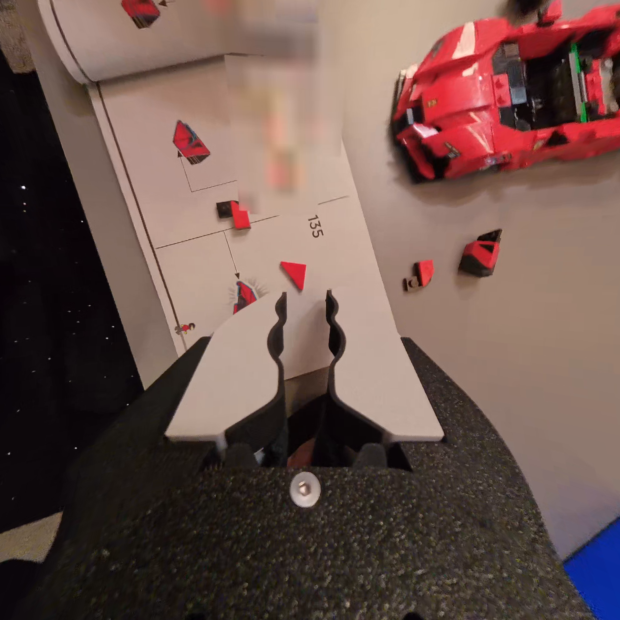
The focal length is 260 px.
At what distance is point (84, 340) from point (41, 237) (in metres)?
0.06

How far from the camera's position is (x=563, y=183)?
16.2 centimetres

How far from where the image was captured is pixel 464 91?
0.427 feet

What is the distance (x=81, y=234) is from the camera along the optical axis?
0.15 m

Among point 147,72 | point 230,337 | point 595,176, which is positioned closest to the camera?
point 230,337

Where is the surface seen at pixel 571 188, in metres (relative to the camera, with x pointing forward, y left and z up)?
(0.163, -0.164, 0.076)

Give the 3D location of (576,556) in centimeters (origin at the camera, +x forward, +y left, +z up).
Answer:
(16.3, -16.7, -15.4)

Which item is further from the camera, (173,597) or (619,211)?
(619,211)

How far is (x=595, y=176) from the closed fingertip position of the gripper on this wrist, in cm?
19.7

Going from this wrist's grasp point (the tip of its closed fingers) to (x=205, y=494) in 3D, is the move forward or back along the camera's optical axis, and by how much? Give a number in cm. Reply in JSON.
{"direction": "back", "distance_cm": 9.5}

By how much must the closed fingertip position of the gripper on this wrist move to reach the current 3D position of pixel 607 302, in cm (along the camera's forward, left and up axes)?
(2.1, -19.1, -0.4)

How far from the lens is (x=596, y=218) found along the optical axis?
6.46 inches

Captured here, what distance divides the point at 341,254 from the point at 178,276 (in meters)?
0.10

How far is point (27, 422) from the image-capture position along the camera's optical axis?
145 mm

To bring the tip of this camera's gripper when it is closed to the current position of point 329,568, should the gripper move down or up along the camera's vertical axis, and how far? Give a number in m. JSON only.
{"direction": "down", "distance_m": 0.049}

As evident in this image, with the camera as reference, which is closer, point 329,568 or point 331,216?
point 329,568

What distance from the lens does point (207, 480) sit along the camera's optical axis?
0.05m

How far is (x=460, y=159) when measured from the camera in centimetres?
13.5

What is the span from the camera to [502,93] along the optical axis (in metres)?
0.13

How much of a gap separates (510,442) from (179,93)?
0.28 m

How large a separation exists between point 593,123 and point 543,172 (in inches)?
1.17

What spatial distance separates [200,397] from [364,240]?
12.3cm

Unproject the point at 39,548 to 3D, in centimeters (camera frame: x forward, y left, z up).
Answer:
(55.9, 58.0, -51.3)

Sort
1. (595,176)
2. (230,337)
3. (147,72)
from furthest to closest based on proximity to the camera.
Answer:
(595,176), (147,72), (230,337)

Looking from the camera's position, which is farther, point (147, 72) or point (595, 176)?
point (595, 176)

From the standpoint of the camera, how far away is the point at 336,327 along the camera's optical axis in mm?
100
